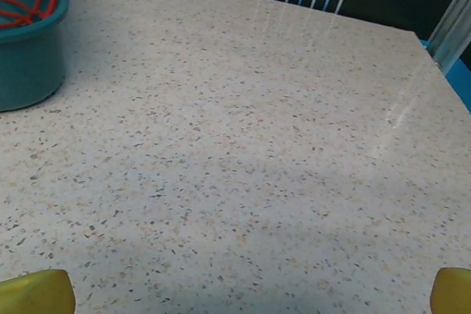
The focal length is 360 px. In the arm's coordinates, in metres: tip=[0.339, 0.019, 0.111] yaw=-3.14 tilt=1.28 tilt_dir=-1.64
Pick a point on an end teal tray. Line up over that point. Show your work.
End teal tray: at (5, 67)
Where the gripper would land: below the image
Offset right in the image ≈ -0.138 m
Offset up in the image ≈ 0.145 m
Image right, in the arm's axes = (cos(yaw), sin(yaw)) = (cos(-3.14), sin(-3.14)) = (-1.000, -0.002)
Image up, in the arm's axes = (-sin(yaw), cos(yaw)) = (0.002, -1.000)
Move = offset right × image right + offset up × image up = -0.138 × (-1.000, -0.002) + 0.145 × (0.002, -1.000) = (0.138, -0.145) m
New position = tip + move = (0.339, 0.019) + (0.138, -0.145) = (0.477, -0.126) m
Distance to move = √(0.138² + (-0.145)²) = 0.200 m
Already lined up (within 0.02 m)? 0.200 ≥ 0.02, so no
